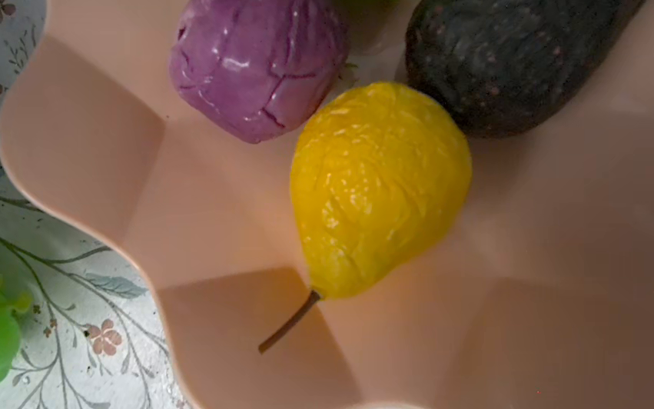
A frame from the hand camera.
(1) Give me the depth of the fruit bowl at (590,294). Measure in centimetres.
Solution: About 16.5 centimetres.
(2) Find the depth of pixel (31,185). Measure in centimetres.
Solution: Around 14.6 centimetres.
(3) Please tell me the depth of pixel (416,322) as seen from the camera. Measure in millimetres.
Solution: Approximately 170 millimetres.
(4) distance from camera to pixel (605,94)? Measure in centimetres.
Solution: Approximately 17.7 centimetres.
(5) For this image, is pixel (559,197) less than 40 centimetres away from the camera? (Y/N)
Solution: Y
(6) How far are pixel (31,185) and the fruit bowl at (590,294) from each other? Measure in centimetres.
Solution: Around 16.9 centimetres.
